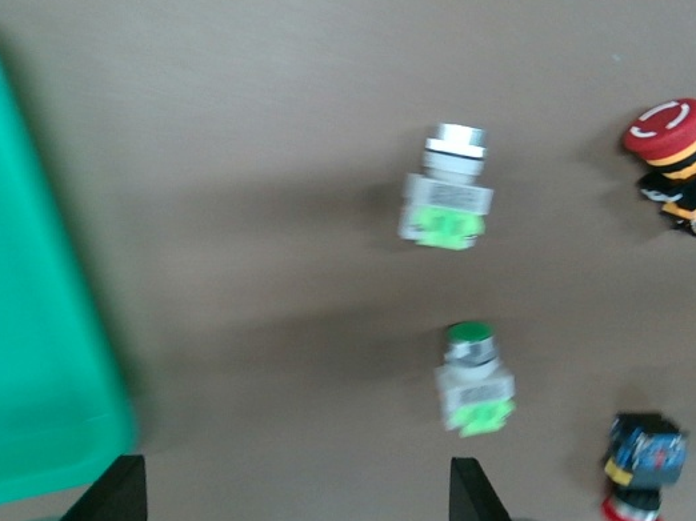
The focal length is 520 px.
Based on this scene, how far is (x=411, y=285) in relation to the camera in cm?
31.5

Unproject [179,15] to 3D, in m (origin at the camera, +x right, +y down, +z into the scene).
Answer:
(-0.085, -0.124, 0.260)

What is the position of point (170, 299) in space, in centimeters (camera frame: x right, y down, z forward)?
(-10.4, 2.3, 29.9)

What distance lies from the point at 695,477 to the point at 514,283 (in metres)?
0.22

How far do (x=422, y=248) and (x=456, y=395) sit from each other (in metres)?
0.09

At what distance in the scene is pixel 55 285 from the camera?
25.8 cm

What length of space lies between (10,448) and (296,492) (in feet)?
0.60

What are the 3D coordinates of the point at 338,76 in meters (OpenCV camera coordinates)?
(-0.006, -0.098, 0.277)

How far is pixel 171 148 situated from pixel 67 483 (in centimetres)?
20.4

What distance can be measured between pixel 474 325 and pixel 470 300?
0.052 ft

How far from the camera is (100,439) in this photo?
300 millimetres

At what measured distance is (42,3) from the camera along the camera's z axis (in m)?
0.25

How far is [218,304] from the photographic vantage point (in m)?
0.30

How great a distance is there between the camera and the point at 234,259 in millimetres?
297

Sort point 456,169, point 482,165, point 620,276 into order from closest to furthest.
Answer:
point 456,169 < point 482,165 < point 620,276

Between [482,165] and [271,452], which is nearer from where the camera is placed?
[482,165]

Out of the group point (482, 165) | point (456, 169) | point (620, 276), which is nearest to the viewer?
point (456, 169)

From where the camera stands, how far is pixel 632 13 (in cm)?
28.6

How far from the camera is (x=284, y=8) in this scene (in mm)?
265

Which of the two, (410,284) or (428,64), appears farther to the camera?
(410,284)

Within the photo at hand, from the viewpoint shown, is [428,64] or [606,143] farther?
[606,143]

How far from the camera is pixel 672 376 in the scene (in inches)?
13.90

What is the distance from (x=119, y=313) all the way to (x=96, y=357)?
33 millimetres
